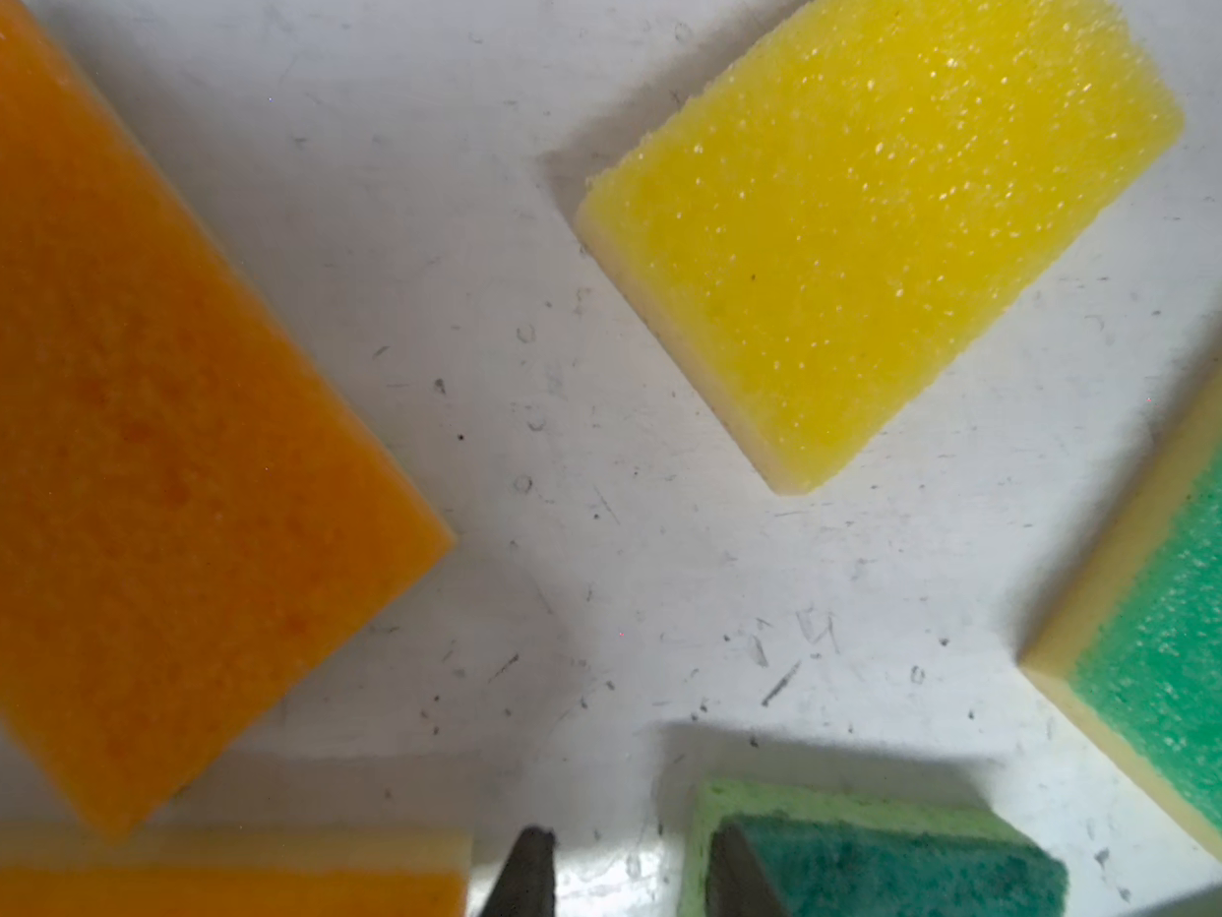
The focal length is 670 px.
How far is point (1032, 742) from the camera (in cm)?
15.0
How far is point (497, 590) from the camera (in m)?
0.133
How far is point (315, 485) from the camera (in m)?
0.113
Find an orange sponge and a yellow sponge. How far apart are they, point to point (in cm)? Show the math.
Orange sponge: at (5, 362), depth ≈ 10.6 cm
Yellow sponge: at (819, 231), depth ≈ 12.6 cm
Offset in the image plane ≈ 13.8 cm
Depth offset = 12.6 − 10.6 = 2.0 cm
Straight-line distance = √(offset in the image plane² + depth offset²) = √(13.8² + 2.0²) = 13.9 cm
